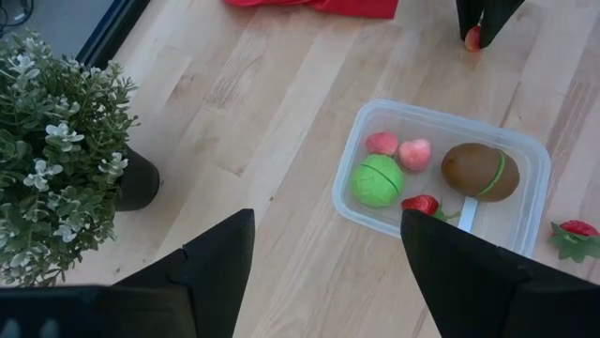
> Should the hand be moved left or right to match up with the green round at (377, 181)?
Right for the green round at (377, 181).
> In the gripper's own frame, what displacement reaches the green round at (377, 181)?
Move 61 mm right, 52 mm down and 173 mm forward.
